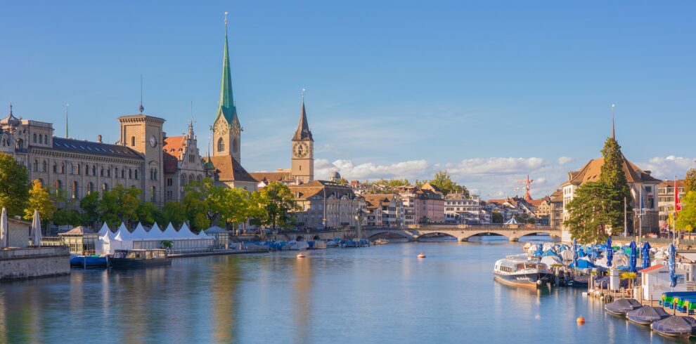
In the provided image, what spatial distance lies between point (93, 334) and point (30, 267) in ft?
93.0

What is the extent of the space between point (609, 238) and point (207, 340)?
1566 inches

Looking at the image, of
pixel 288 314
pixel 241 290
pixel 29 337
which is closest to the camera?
pixel 29 337

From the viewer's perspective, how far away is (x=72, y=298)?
205 feet

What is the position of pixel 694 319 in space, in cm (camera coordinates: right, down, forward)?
(1621, 693, 4441)

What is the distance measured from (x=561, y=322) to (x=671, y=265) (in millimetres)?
6724

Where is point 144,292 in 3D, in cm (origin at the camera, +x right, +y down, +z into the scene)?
(-1447, 857, 6744)

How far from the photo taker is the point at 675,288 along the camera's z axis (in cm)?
5197

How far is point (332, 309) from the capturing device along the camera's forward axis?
59.2 m

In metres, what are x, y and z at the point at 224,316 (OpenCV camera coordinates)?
(-7.22, 8.46, 55.50)

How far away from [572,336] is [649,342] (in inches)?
173

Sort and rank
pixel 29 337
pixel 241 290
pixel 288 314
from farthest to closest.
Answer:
pixel 241 290, pixel 288 314, pixel 29 337

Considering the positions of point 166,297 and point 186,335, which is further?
point 166,297

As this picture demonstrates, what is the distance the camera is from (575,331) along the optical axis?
49.5 metres

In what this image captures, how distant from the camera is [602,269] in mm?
75312

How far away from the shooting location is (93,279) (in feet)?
253

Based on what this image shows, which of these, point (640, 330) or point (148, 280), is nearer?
point (640, 330)

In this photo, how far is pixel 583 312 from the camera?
56.1m

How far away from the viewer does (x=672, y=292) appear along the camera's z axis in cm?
4944

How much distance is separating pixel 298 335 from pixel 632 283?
22817 mm

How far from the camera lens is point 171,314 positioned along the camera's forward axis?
183ft

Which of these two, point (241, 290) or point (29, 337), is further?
point (241, 290)

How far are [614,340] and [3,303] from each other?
119ft
